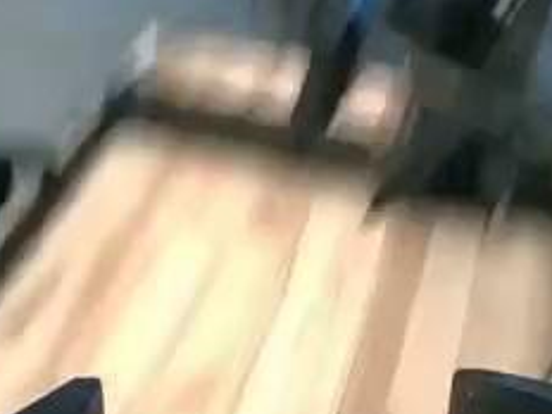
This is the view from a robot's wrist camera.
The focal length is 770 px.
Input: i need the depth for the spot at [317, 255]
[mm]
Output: 771
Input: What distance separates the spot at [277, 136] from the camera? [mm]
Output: 911
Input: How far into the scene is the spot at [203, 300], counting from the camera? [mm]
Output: 714
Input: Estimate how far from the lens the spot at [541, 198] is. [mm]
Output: 842
